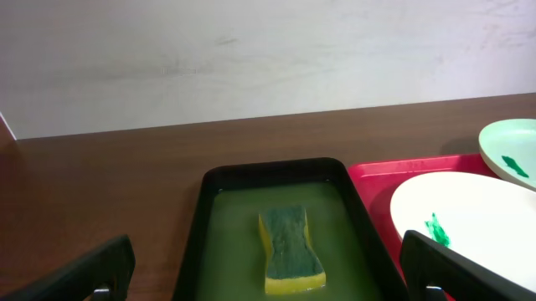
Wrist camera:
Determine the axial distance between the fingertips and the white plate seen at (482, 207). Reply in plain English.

Only counting the approach direction, the white plate seen at (482, 207) is forward of the fingertip plane by 19.0 cm.

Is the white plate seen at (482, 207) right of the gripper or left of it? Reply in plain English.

The white plate seen at (482, 207) is positioned to the gripper's right.

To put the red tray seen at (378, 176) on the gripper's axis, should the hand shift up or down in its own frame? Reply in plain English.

In the gripper frame, the vertical direction toward the red tray seen at (378, 176) is down.

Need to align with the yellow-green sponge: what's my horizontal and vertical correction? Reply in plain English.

You point straight at the yellow-green sponge after moving 2.4 cm right and 13.3 cm down.

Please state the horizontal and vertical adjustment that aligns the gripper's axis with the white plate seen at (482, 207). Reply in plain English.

The sideways and vertical offset from the gripper's axis to the white plate seen at (482, 207) is 25.6 cm right and 13.1 cm down.

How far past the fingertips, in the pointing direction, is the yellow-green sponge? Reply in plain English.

Along the tool axis, the yellow-green sponge sits beyond the tool tip by 10.2 cm.

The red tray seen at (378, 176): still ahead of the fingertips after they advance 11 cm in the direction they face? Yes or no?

Yes.

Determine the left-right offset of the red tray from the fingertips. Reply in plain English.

The lateral offset of the red tray from the gripper fingertips is 16.0 cm right.

